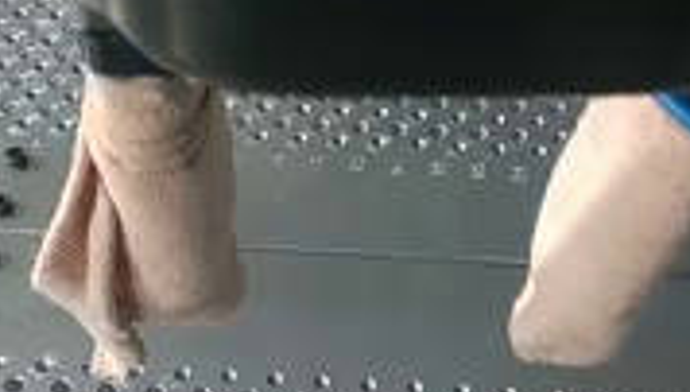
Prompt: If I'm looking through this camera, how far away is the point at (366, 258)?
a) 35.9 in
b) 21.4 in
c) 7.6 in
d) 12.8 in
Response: b

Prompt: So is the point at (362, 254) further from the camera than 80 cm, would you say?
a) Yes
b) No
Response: b

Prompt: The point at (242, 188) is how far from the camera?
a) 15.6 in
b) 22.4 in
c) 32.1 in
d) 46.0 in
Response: b

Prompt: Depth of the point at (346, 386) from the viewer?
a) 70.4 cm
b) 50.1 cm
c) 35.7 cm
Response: b

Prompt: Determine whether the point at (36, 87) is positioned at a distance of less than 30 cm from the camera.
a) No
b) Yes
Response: a

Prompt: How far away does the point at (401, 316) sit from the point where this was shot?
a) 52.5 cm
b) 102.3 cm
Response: a

